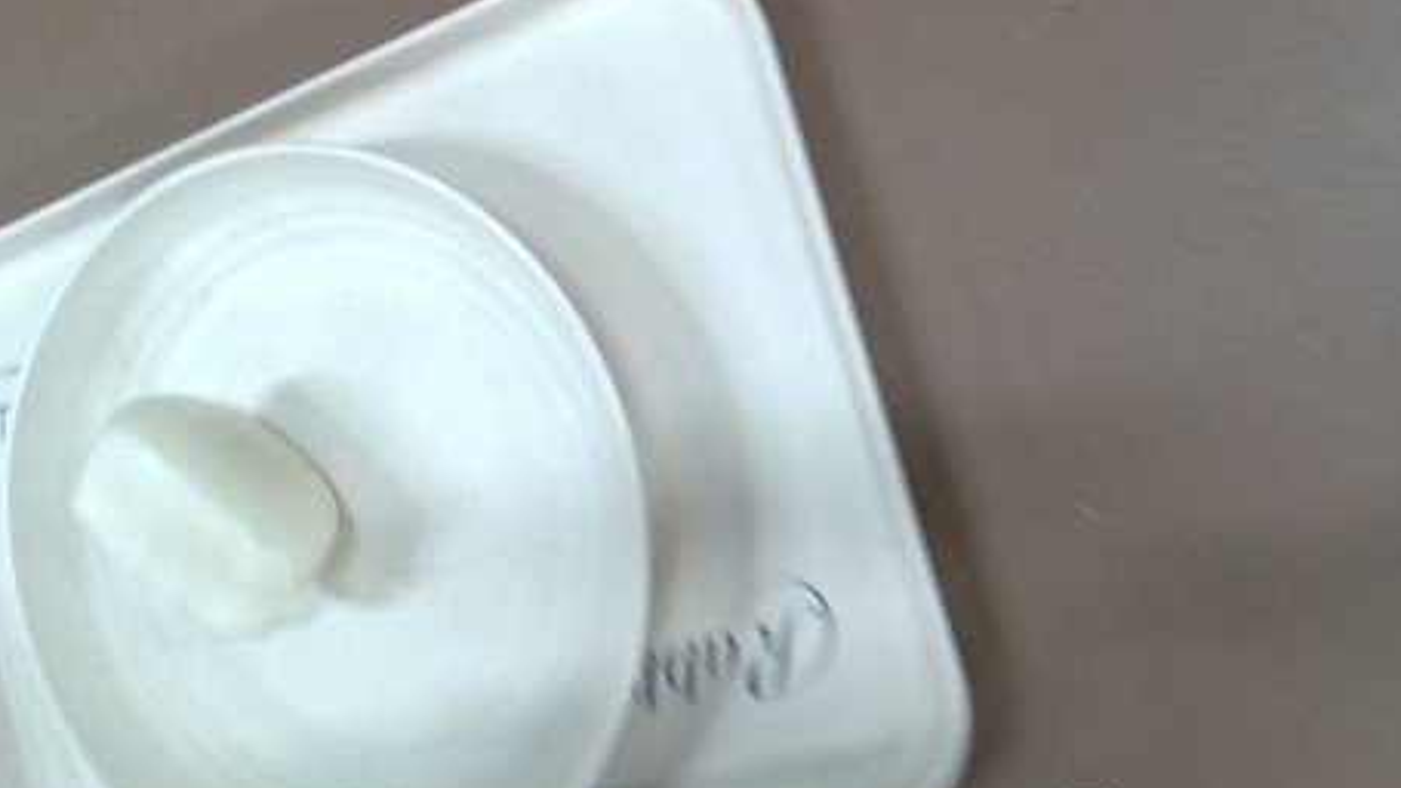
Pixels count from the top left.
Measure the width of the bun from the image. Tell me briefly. About 6.2 cm.
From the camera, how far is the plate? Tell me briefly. Roughly 31.6 cm from the viewpoint.
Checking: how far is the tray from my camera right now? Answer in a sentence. It's 27.9 cm away.
